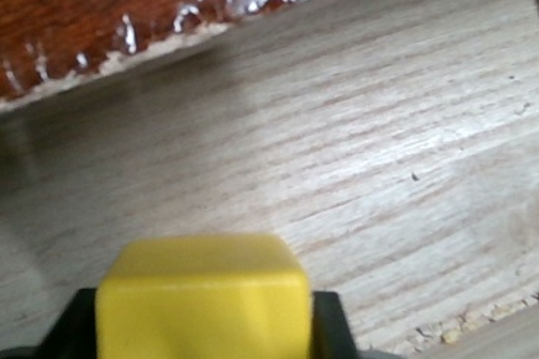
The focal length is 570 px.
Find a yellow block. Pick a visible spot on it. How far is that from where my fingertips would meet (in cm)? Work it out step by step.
Where the fingertips would meet: pixel (211, 320), depth ≈ 16.4 cm
Yellow block: pixel (202, 315), depth ≈ 12.5 cm
Forward = object depth − fingertip depth = 12.5 − 16.4 = -3.9 cm
Right of the fingertips ≈ 0.0 cm
Down from the fingertips ≈ -1.5 cm
Distance = √(forward² + right² + down²) = √((-3.9)² + 0.0² + (-1.5)²) = 4.2 cm
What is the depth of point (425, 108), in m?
0.185
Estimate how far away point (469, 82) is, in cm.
18.7
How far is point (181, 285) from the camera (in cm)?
12.6
